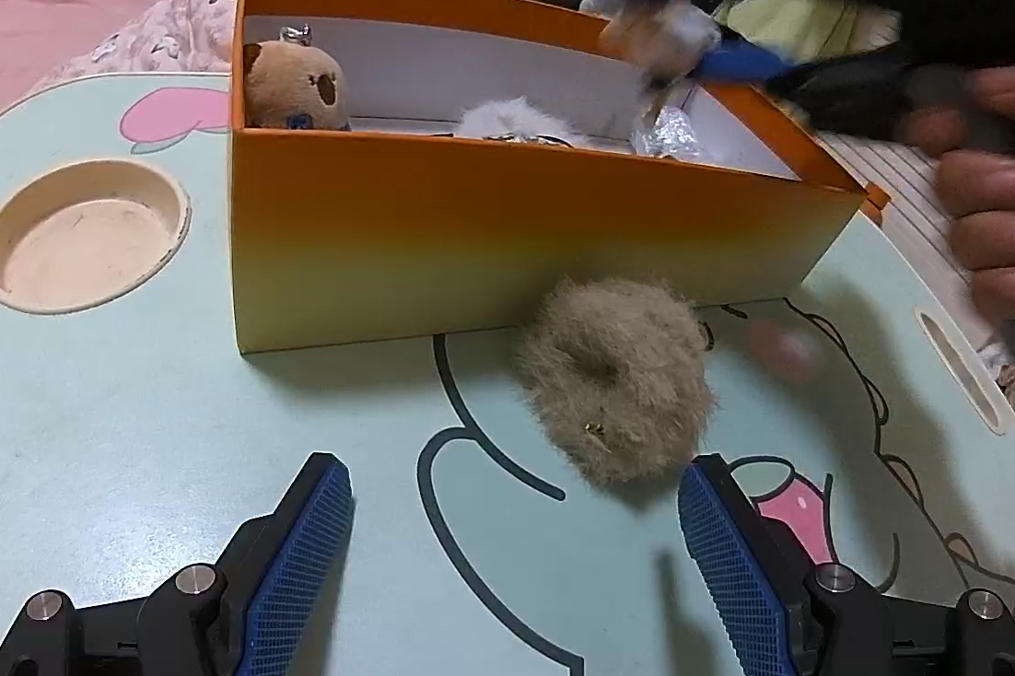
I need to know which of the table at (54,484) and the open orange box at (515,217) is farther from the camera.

open orange box

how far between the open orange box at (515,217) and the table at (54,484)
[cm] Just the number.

12.9

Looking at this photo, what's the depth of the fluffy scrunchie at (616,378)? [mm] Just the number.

143

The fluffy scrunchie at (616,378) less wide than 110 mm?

Yes.

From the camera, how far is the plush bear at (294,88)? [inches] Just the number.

6.2

